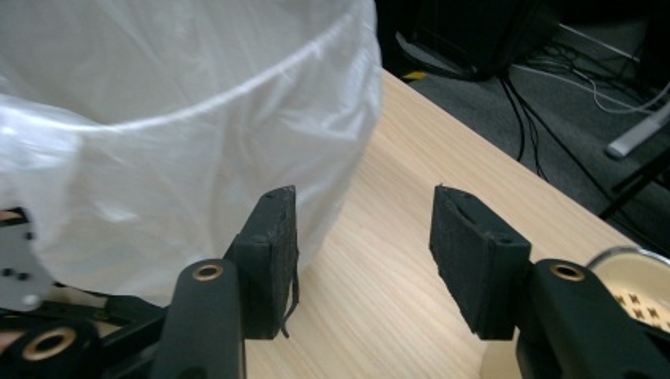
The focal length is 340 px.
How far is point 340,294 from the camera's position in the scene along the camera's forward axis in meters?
0.34

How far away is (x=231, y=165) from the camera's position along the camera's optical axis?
0.511ft

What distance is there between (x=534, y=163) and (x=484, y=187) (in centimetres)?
114.6

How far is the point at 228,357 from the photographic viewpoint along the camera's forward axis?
0.157 ft

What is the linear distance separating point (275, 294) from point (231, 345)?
2.5 centimetres

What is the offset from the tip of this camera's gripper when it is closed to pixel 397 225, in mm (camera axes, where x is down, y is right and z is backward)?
(35, 63, -283)

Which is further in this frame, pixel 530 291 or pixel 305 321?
pixel 305 321

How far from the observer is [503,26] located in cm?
145.9

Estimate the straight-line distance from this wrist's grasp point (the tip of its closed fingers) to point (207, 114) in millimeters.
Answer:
74

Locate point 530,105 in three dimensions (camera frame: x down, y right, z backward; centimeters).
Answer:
(-39.9, 92.8, -161.9)

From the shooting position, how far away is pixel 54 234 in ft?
0.48

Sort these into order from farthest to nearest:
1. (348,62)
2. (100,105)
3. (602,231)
(602,231) → (100,105) → (348,62)

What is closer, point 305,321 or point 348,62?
point 348,62

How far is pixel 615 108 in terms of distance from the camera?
1655mm

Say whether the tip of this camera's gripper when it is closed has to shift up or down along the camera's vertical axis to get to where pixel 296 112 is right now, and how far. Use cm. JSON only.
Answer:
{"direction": "up", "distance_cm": 4.5}

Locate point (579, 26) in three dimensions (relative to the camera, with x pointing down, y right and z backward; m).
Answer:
(-0.887, 1.329, -1.851)

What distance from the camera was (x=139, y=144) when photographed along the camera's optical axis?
0.13 meters

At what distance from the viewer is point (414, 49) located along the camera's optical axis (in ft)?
5.79

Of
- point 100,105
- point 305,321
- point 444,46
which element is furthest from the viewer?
point 444,46

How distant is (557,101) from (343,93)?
184.7cm

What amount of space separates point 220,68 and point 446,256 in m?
0.30

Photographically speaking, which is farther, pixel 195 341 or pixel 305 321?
pixel 305 321

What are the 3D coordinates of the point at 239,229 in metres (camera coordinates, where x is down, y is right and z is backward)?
(0.021, -0.050, -0.181)

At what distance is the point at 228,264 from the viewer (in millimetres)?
69

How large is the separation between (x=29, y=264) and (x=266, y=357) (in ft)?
0.62

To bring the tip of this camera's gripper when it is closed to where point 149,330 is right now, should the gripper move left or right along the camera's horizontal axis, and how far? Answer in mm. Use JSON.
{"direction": "left", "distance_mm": 44}

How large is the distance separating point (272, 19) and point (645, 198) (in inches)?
63.24
